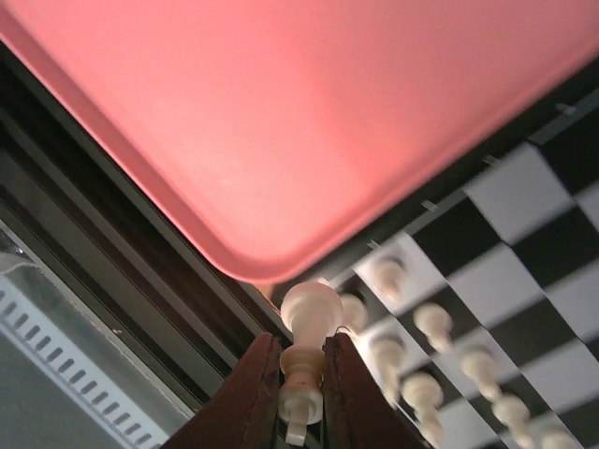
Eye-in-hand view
I want to know how far the spot at [227, 141] is from the camera.
Answer:
185 mm
Work out how far the spot at [547, 65] is from the camera's viewpoint.
Answer:
151 mm
Which of the spot at [125, 183] and the spot at [344, 238] is at the front, depth-wise?
Answer:
The spot at [344, 238]
the camera and the spot at [50, 61] less than 400 mm apart? Write 1 for yes and 0 for no.
Answer:
1
Compute the depth of the spot at [557, 321] in camera coordinates.
Answer:
174 mm
What's the z-distance of the spot at [442, 191] from the camera?
Answer:
165 mm
Could you tell me how far apart the spot at [442, 191] and the spot at [344, 238] really are?
Answer:
49 mm
